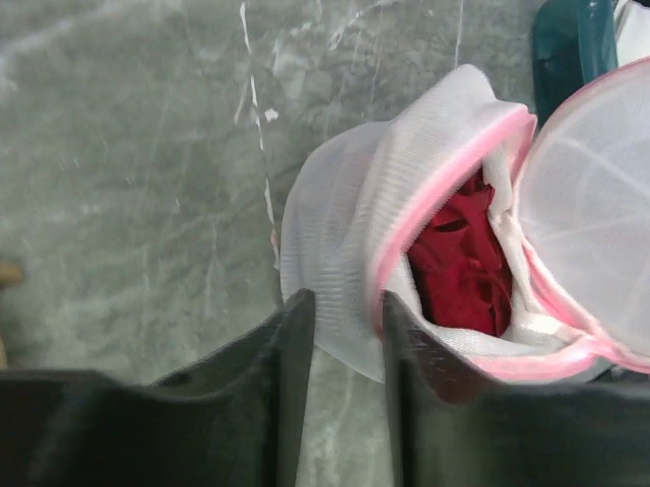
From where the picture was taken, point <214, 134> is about 9 in away.
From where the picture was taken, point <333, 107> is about 11 in away.
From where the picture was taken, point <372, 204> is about 6 in away.
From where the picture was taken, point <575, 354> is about 7 in away.
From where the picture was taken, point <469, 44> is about 14 in away.
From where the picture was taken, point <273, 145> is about 10 in away.
